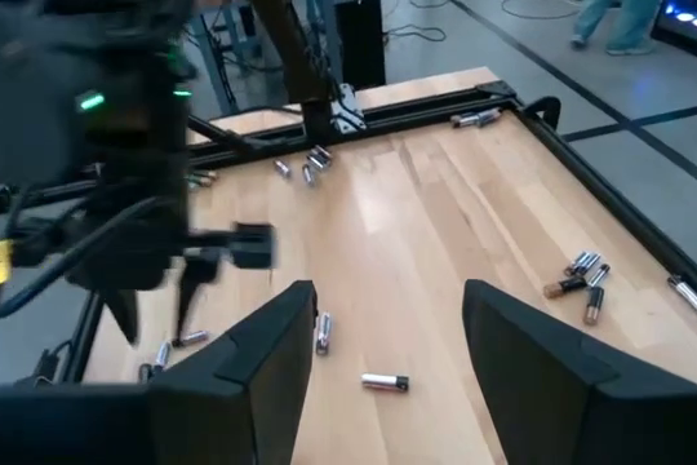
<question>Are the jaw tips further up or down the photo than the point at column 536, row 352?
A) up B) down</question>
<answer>A) up</answer>
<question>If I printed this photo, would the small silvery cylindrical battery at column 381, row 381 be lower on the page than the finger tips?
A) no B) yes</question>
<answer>B) yes</answer>
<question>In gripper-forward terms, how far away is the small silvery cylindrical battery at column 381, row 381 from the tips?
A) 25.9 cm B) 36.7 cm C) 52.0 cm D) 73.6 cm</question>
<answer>A) 25.9 cm</answer>
